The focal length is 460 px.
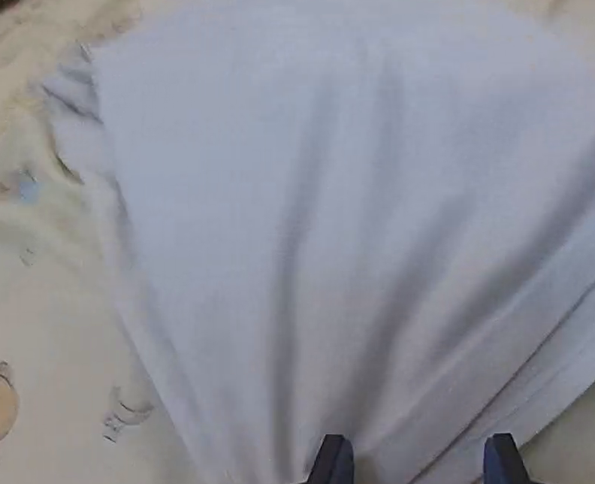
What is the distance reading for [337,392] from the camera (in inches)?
4.75

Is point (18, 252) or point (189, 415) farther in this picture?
point (18, 252)

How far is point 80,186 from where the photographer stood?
204 millimetres

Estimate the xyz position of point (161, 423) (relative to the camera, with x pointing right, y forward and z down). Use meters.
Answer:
(-0.045, 0.133, 0.053)

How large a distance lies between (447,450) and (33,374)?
14.9 cm

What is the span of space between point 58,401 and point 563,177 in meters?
0.194

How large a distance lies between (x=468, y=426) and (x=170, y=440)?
0.290ft

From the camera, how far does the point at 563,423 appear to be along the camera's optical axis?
0.107 metres

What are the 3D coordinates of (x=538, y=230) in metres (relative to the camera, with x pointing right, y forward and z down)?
(0.075, 0.132, -0.005)

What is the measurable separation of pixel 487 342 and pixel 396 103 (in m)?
0.103

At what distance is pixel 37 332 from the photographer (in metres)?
0.163

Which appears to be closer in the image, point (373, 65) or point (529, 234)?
point (529, 234)

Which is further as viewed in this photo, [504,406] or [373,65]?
[373,65]

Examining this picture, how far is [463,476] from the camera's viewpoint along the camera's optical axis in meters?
0.105

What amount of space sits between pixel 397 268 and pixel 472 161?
52 millimetres

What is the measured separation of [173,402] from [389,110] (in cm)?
13.0

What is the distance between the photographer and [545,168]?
145 millimetres

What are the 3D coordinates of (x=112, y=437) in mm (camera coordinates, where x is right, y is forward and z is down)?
(-63, 131, 58)

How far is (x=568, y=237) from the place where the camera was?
131mm

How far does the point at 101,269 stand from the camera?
0.560 feet

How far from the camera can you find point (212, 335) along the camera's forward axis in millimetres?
140
